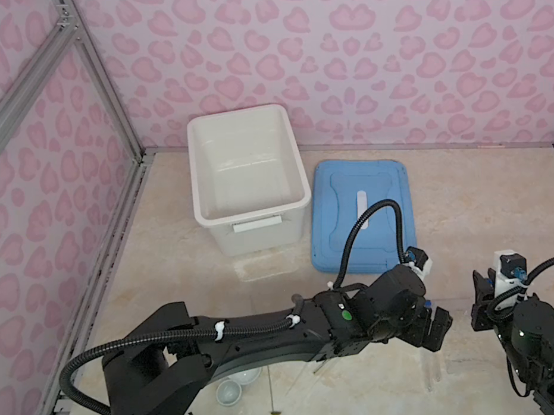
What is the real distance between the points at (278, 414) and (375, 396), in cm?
18.0
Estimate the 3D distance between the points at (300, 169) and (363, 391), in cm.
45.5
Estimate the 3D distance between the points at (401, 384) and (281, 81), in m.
0.733
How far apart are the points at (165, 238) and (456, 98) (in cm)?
80.4
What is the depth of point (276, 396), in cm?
82.8
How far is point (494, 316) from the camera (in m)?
0.679
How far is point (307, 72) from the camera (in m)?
1.084
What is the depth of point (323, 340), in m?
0.549
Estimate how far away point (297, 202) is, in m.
0.900
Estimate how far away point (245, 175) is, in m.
1.158
